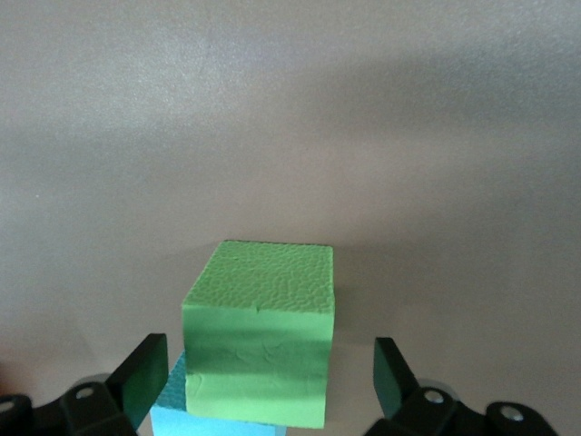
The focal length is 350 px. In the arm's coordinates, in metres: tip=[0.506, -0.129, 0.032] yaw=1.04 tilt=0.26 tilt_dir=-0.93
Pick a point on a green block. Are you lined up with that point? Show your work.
Green block: pixel (259, 341)
Where the gripper would land: (271, 354)
Offset right in the picture ≈ 0.000 m
Offset up in the picture ≈ 0.024 m
Picture right, in the arm's axes = (cos(yaw), sin(yaw)) = (cos(1.04), sin(1.04)) = (0.506, 0.862)
Picture up, in the arm's axes = (-sin(yaw), cos(yaw)) = (-0.862, 0.506)
Move = offset right * picture right + offset up * picture up = 0.000 * (0.506, 0.862) + 0.024 * (-0.862, 0.506) = (-0.021, 0.012) m
Goal = tip + move = (0.506, -0.129) + (-0.021, 0.012) = (0.485, -0.117) m
Distance to move = sqrt((-0.021)^2 + 0.012^2) = 0.024 m
Lined up (within 0.02 m)? 0.024 >= 0.02, so no
